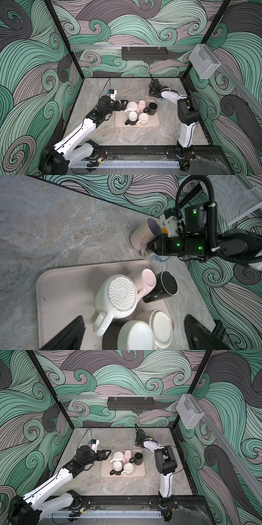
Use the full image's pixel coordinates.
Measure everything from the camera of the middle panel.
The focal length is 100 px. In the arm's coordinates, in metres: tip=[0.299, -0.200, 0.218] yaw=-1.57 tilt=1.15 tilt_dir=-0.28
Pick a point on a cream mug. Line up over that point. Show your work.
Cream mug: pixel (142, 233)
Going straight down, the gripper lands at: (84, 331)
Gap right in the image ≈ 0.121 m
Gap up in the image ≈ 0.298 m
Image right, in the arm's axes = (cos(yaw), sin(yaw)) = (cos(-1.57), sin(-1.57)) = (0.001, -1.000)
Image up, in the arm's axes = (-sin(yaw), cos(yaw)) = (1.000, 0.001)
Move = gap right * image right + gap up * image up = 0.121 * (0.001, -1.000) + 0.298 * (1.000, 0.001) = (0.298, -0.121) m
Target = tip + move = (0.299, -0.200) + (0.298, -0.121) = (0.597, -0.321) m
Length of the move = sqrt(0.298^2 + (-0.121)^2) = 0.322 m
Already lined up (within 0.02 m)? 0.322 >= 0.02, so no
